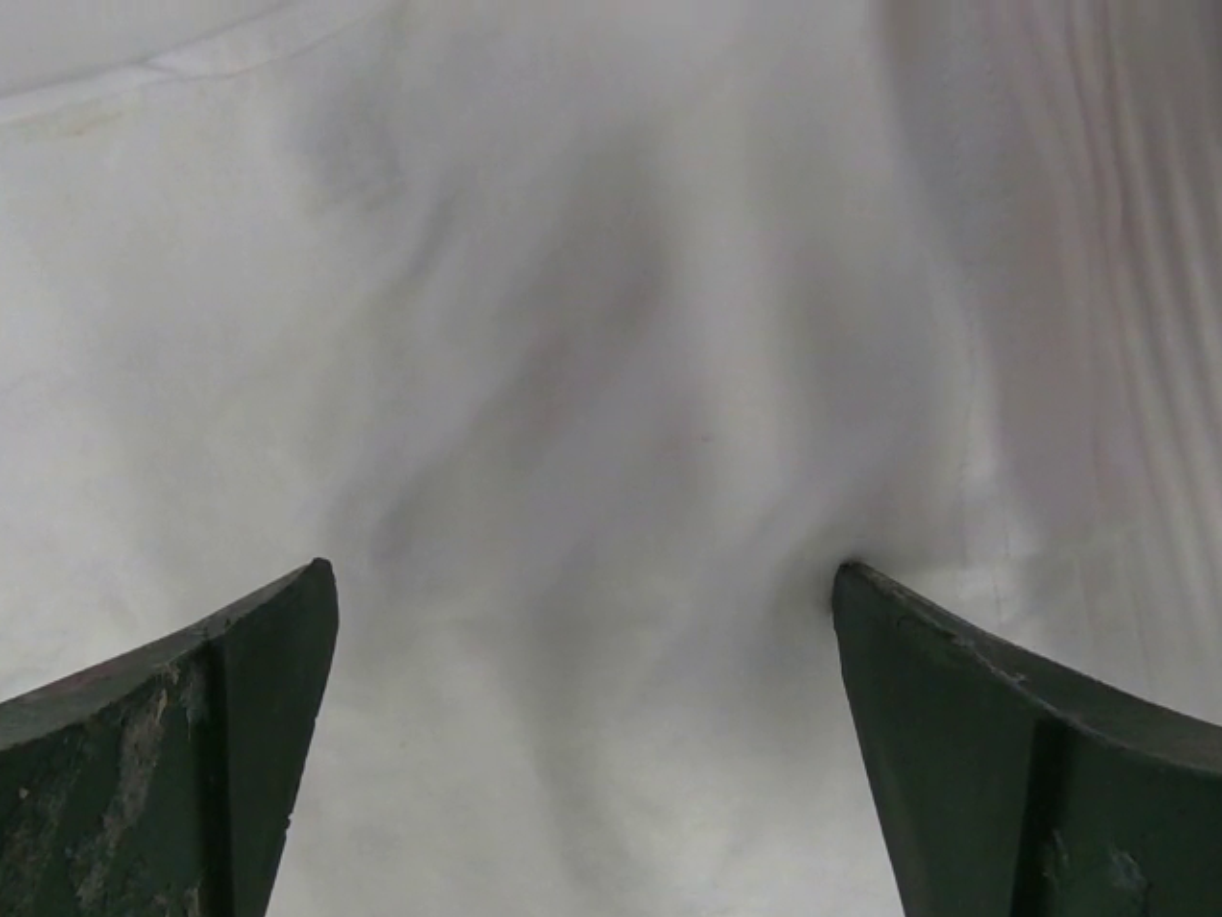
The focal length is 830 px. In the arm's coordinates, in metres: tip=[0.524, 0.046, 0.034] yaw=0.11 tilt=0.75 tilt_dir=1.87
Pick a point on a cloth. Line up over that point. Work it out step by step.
Cloth: pixel (598, 635)
Going straight down, the gripper lands at: (592, 569)
Error right in the image ≈ 0.002 m
Error up in the image ≈ -0.013 m
Image right, in the arm's axes = (cos(yaw), sin(yaw)) = (cos(0.11), sin(0.11)) = (0.994, 0.110)
Image up, in the arm's axes = (-sin(yaw), cos(yaw)) = (-0.110, 0.994)
Move = error right × image right + error up × image up = 0.002 × (0.994, 0.110) + (-0.013) × (-0.110, 0.994) = (0.003, -0.013) m
New position = tip + move = (0.524, 0.046) + (0.003, -0.013) = (0.527, 0.033) m
Distance to move = √(0.003² + (-0.013)²) = 0.013 m
Lined up before the move (within 0.02 m)? 0.013 < 0.02, so yes
